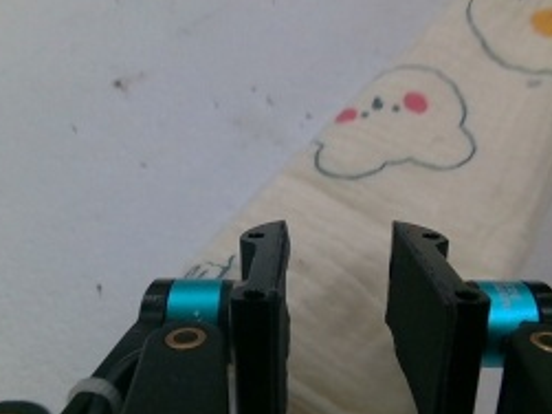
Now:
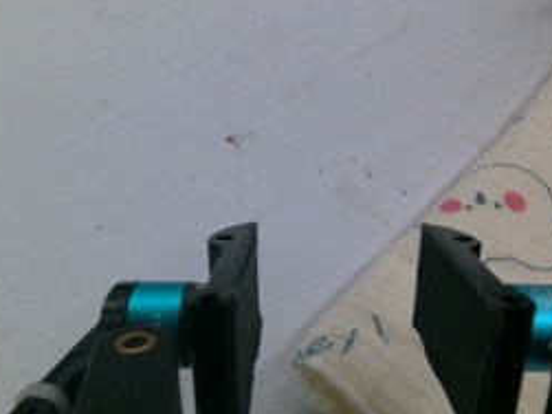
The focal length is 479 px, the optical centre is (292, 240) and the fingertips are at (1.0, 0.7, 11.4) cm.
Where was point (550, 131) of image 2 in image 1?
[458, 26]
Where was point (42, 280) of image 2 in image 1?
out of view
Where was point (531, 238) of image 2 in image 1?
[432, 137]
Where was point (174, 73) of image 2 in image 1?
[57, 23]
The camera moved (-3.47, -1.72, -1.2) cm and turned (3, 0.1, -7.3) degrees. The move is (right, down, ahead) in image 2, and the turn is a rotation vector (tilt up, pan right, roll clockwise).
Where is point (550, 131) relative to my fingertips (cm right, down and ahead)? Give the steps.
Match in image 1: (458, 26)
Lens distortion: small
With the camera's turn undone = (458, 26) rotated by (-3, -0.1, 7.3) degrees = (477, 78)
Shift in x = 477 - 550 = -73 px
Pixels from centre = 477 - 292 = 185 px
Depth = (focal length × move right - pixels from centre × move ahead) / shift = (479 × (-3.47) - 185 × (-1.2)) / (-73) = (-1662.13 - (-222)) / (-73) = -1440.13 / (-73) = 19.7 cm
Right of the camera = (x - centre x) × depth / focal length = (550 - 292) × 19.7 / 479 = 10.6 cm
Down from the camera = (y - centre y) × depth / focal length = (131 - 240) × 19.7 / 479 = -4.5 cm
Offset = (right, down, depth) - fingertips = (10.6, -4.5, 19.7) - (1.0, 0.7, 11.4) = (9.6, -5.2, 8.3) cm
Would the fingertips close on that exact spot? no
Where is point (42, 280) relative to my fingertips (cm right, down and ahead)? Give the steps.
Match in image 1: out of view, so can't triangulate
Depth by eye ≈ 15.2 cm
Right of the camera = (x - centre x) × depth / focal length = (42 - 292) × 15.2 / 479 = -7.9 cm
Down from the camera = (y - centre y) × depth / focal length = (280 - 240) × 15.2 / 479 = 1.3 cm
Offset = (right, down, depth) - fingertips = (-7.9, 1.3, 15.2) - (1.0, 0.7, 11.4) = (-8.9, 0.6, 3.8) cm
Would the fingertips close on that exact spot? no
